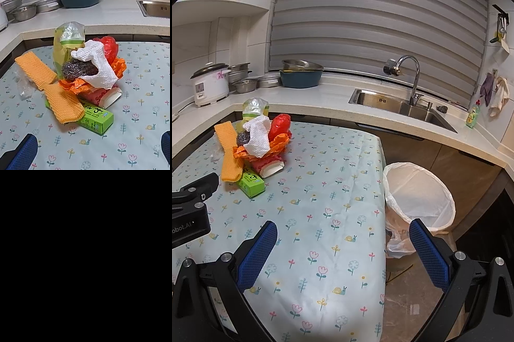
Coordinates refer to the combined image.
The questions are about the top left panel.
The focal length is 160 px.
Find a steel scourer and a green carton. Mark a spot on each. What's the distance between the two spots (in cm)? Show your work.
Steel scourer: at (78, 70), depth: about 31.6 cm
Green carton: at (97, 118), depth: about 30.4 cm
Offset in the image plane: about 10.2 cm
Depth offset = 31.6 - 30.4 = 1.2 cm
Distance = sqrt(offset in the image plane^2 + depth offset^2) = sqrt(10.2^2 + 1.2^2) = 10.3 cm
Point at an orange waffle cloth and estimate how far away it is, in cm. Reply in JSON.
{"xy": [50, 91], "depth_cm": 36.2}
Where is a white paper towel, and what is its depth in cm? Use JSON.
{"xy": [97, 64], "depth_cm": 27.0}
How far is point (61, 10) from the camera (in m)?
0.860
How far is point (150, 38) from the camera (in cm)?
60.1
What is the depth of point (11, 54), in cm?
59.7
